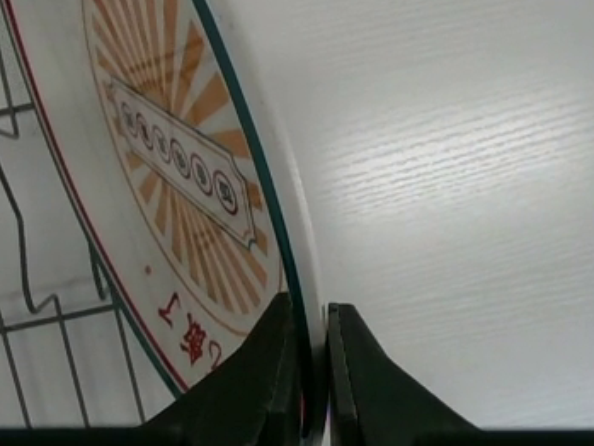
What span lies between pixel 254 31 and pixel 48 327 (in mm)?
195

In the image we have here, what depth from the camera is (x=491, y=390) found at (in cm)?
37.4

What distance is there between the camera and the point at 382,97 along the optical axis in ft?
1.181

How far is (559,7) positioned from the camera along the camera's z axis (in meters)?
0.356

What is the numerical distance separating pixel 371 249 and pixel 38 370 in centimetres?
19.4

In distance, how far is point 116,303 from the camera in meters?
0.366

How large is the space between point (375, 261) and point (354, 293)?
0.83 inches

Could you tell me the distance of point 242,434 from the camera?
0.076 meters

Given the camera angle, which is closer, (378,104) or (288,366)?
(288,366)

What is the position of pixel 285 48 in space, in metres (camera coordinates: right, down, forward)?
(-0.006, -0.093, 0.358)

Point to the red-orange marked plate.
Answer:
(148, 133)

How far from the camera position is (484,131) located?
36.1cm

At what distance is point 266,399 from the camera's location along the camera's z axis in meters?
0.091

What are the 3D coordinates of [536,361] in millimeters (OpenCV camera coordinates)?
(135, 78, 372)

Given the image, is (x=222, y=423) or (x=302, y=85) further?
(x=302, y=85)

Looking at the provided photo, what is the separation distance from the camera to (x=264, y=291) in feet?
0.541

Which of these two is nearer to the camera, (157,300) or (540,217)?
(157,300)

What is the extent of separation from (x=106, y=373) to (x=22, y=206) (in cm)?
10.1
